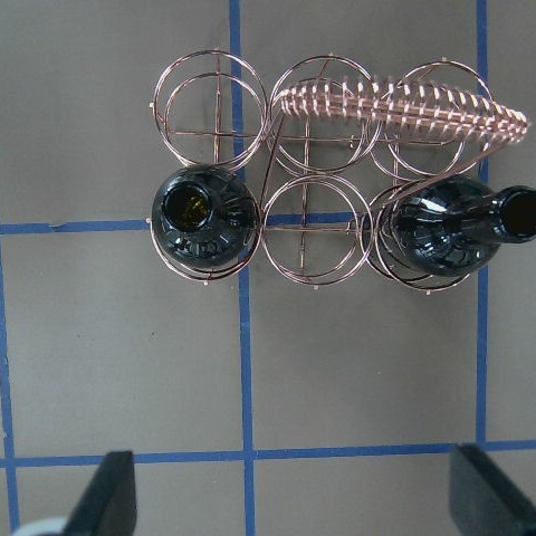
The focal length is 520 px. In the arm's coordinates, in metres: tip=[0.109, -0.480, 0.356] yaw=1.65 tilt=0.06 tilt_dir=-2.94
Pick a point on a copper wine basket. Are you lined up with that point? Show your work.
Copper wine basket: at (404, 106)
Going straight down, the gripper lands at: (266, 315)
Offset right in the image ≈ 0.043 m
Offset up in the image ≈ 0.115 m
Image right, in the arm's axes = (cos(yaw), sin(yaw)) = (cos(1.65), sin(1.65)) = (-0.079, 0.997)
Image up, in the arm's axes = (-sin(yaw), cos(yaw)) = (-0.997, -0.079)
Move = offset right * image right + offset up * image up = 0.043 * (-0.079, 0.997) + 0.115 * (-0.997, -0.079) = (-0.118, 0.034) m
Target = tip + move = (0.109, -0.480) + (-0.118, 0.034) = (-0.009, -0.446) m
Distance to move = sqrt((-0.118)^2 + 0.034^2) = 0.123 m
Lined up (within 0.02 m)? 0.123 >= 0.02, so no
